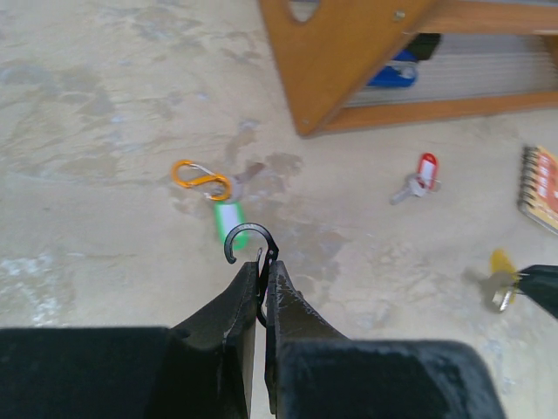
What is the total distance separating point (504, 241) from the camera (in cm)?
40.0

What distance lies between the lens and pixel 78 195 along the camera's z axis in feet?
0.832

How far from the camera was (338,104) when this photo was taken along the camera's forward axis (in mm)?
267

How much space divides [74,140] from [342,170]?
9.31 inches

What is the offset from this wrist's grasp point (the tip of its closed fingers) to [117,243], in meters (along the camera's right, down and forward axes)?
(-0.118, -0.002, 0.107)

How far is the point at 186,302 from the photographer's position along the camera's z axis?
0.262m

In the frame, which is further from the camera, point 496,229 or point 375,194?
point 496,229

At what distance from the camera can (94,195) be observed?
25.8 centimetres

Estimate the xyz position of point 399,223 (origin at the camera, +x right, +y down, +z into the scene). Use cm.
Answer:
(12.1, 1.1, 35.2)

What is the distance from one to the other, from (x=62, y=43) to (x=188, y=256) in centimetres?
20.4

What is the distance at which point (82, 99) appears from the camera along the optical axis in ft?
0.889

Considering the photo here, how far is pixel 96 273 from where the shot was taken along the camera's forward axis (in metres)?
0.246

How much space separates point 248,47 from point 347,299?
0.264 metres

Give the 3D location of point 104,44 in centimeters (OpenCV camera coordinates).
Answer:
(-15.4, -14.4, 28.8)

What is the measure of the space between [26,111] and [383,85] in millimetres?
333

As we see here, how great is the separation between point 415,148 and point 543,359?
277 millimetres

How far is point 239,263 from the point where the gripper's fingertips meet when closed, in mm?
140

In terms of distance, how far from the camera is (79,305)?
0.778 feet

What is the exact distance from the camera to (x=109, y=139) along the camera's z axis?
27.1 centimetres

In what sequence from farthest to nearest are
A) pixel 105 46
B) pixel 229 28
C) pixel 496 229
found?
pixel 496 229 → pixel 229 28 → pixel 105 46

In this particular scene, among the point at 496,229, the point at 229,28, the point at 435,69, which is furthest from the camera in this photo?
the point at 435,69

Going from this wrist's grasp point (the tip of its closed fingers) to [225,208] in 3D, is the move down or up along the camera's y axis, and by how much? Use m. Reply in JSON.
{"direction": "up", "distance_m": 0.028}

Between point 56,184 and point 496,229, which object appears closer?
point 56,184

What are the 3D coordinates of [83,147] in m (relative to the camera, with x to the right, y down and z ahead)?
(-0.156, -0.051, 0.263)

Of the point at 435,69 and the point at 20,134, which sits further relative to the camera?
the point at 435,69

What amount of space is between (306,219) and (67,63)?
0.785 ft

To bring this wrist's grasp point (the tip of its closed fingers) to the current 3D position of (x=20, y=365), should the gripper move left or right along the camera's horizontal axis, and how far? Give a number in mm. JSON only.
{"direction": "left", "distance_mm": 16}
